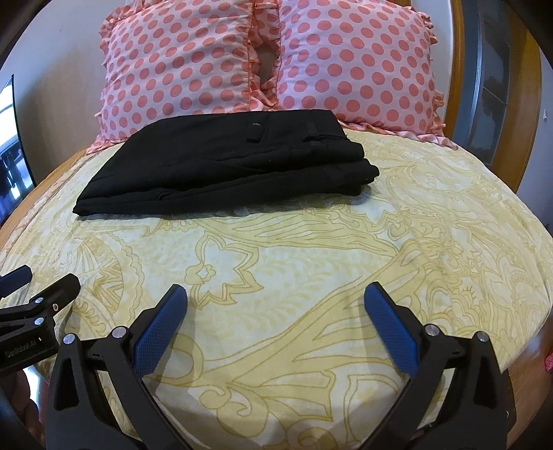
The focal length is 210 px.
ok so the point at x=358, y=391 and the point at x=439, y=245, which one is further away from the camera in this shot
Answer: point at x=439, y=245
Give me the depth of the point at x=453, y=222. I need it in inches. Leave out the unit.
Answer: 6.2
What's the length of the vector from the point at x=166, y=246 to the point at x=214, y=401 in inches? Leave out the unit.
Answer: 4.3
So which is further, the point at x=214, y=401 or the point at x=105, y=264?
Answer: point at x=105, y=264
